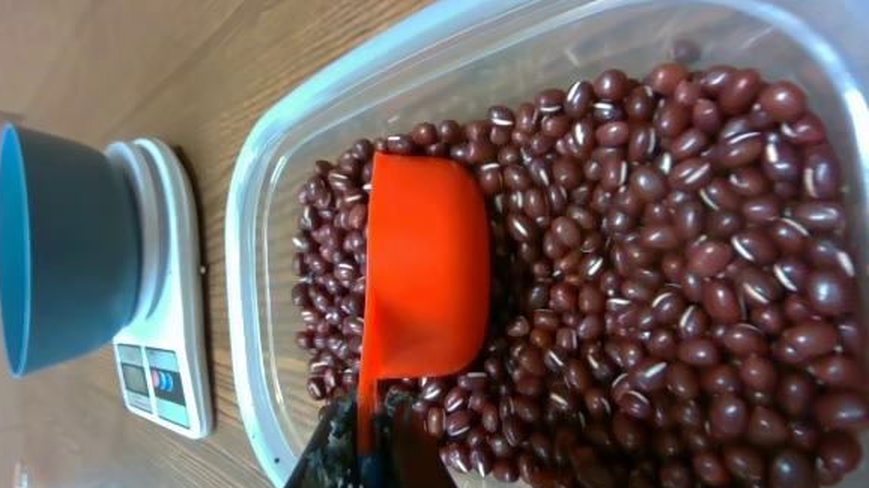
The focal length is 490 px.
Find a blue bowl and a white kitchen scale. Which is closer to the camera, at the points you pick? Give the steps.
Blue bowl: at (68, 233), depth ≈ 27.7 cm
White kitchen scale: at (158, 344), depth ≈ 35.1 cm
Compare the depths: 27.7 < 35.1
Answer: blue bowl
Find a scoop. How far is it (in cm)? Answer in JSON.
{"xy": [429, 277], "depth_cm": 11.2}
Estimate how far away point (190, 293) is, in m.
0.330
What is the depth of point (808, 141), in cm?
8.3
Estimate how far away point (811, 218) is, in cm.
8.2
